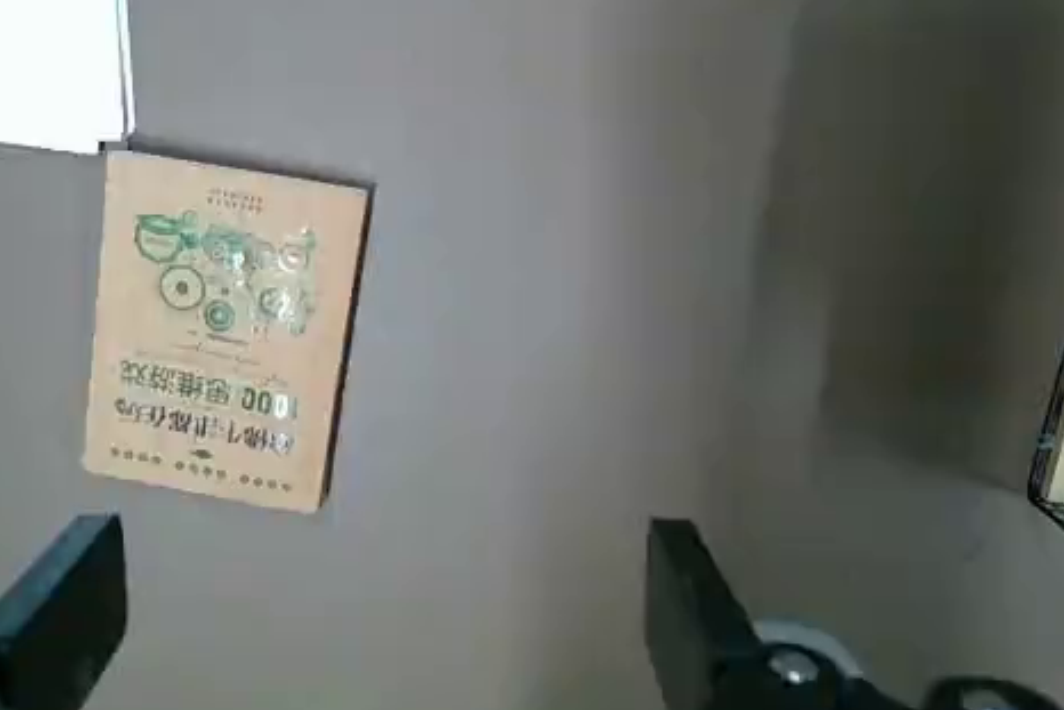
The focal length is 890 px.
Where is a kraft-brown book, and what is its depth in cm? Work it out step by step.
Pixel: (231, 332)
Edge pixels: (97, 312), (347, 350)
Size in pixels = √((347 - 97)² + (350 - 312)²) = 253 px
Real size ≈ 17.3 cm
Distance from the camera = focal length × real size / size in pixels = 890 × 17.3 / 253 = 60.9 cm
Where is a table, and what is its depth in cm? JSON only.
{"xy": [503, 368], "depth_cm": 60.3}
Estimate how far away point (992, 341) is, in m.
0.578
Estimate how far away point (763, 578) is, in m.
0.621
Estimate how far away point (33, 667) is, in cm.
11.0
